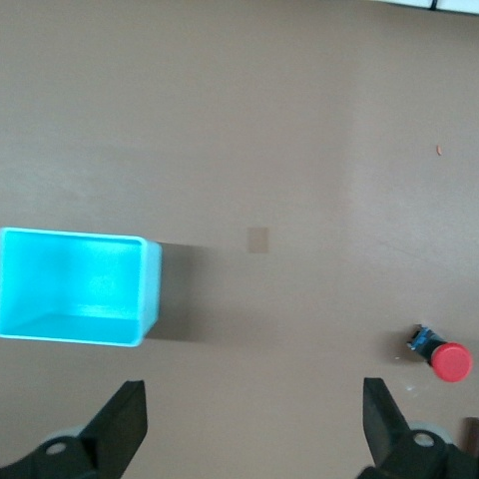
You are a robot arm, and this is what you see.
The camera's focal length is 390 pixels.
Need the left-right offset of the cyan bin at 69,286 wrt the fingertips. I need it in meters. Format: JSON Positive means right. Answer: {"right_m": -0.235}
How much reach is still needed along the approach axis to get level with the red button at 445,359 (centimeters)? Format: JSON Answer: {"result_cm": 19.7}
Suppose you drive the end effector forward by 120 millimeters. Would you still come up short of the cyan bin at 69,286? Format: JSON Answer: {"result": true}
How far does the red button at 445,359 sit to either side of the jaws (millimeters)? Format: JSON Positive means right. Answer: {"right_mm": 167}
